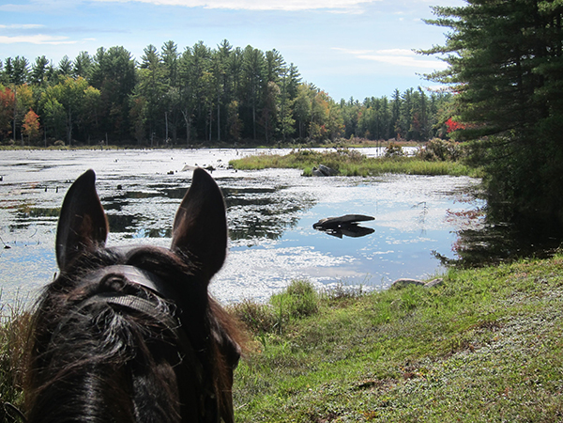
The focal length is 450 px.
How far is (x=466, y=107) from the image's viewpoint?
18188 millimetres

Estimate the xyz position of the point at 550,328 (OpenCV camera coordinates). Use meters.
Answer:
(2.73, 1.18, 4.54)

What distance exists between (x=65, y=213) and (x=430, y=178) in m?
28.2

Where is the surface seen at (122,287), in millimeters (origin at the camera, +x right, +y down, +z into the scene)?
(-363, 172, 1021)

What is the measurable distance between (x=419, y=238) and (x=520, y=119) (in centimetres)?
704

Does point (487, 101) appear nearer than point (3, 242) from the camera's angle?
No

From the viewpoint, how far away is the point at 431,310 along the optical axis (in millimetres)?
6750

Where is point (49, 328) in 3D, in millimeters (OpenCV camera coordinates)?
(-534, 268, 1029)

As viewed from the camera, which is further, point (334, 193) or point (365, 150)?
point (365, 150)

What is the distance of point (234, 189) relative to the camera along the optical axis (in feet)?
73.8

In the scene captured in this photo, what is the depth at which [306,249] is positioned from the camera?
39.0 ft

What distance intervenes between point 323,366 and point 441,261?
6.40 m

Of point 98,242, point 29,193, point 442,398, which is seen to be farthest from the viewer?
point 29,193

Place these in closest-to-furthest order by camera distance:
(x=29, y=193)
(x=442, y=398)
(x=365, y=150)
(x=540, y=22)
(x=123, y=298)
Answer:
1. (x=123, y=298)
2. (x=442, y=398)
3. (x=540, y=22)
4. (x=29, y=193)
5. (x=365, y=150)

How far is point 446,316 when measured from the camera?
6.24m

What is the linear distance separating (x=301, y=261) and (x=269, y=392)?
20.1ft

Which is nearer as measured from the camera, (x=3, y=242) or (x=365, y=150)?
(x=3, y=242)

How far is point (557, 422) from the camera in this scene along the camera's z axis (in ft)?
9.32

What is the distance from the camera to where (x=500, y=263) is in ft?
31.0

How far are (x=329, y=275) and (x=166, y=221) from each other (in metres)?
6.53

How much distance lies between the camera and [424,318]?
643 cm

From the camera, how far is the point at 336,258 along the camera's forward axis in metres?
11.3

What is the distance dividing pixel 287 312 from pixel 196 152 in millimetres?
56273
